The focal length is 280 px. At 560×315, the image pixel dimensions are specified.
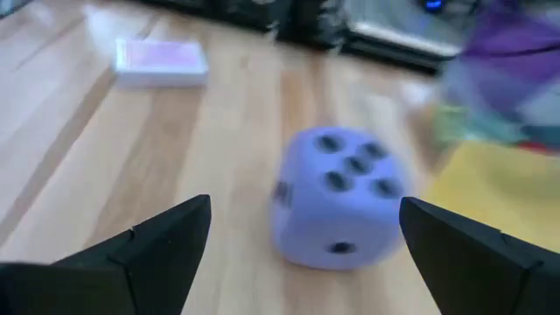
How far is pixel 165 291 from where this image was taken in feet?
0.246

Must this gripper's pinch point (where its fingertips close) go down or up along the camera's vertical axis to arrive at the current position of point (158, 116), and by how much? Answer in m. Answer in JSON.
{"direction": "up", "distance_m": 0.059}

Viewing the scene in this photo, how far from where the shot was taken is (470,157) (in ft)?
0.956

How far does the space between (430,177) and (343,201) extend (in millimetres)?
215

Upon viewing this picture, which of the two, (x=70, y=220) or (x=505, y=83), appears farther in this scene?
(x=505, y=83)

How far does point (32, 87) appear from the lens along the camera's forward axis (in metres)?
0.265

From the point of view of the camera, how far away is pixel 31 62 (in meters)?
0.285

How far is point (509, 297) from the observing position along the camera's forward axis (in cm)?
6.2

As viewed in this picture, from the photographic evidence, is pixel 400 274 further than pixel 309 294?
Yes

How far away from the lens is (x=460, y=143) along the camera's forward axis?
27.4cm

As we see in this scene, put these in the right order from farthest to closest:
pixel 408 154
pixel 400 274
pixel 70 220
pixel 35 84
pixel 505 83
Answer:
pixel 505 83
pixel 408 154
pixel 35 84
pixel 400 274
pixel 70 220

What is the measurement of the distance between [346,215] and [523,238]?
265 millimetres

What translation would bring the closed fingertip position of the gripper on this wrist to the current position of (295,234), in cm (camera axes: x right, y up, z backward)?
(-0.1, -3.0, -7.4)

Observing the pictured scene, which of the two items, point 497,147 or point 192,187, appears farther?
point 497,147

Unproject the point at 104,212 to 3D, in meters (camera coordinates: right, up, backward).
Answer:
(-0.127, -0.039, -0.205)

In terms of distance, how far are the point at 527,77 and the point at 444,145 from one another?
0.557 feet

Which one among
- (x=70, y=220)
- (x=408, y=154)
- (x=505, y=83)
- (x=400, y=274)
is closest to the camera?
(x=70, y=220)

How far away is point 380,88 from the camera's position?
0.442 meters

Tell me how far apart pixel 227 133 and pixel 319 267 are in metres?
0.156

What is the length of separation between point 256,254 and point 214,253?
31 mm

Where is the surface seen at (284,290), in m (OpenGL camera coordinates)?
(0.003, -0.093, -0.201)

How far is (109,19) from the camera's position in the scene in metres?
0.375

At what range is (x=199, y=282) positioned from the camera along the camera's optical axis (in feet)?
0.625

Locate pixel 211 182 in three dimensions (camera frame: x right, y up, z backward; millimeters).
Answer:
(-60, -21, -246)

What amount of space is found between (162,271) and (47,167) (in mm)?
206

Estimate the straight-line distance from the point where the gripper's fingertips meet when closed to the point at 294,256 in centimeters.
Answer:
11.0

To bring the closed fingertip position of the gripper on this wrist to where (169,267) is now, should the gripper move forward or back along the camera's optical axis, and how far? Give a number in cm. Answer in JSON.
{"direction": "back", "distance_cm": 3.3}
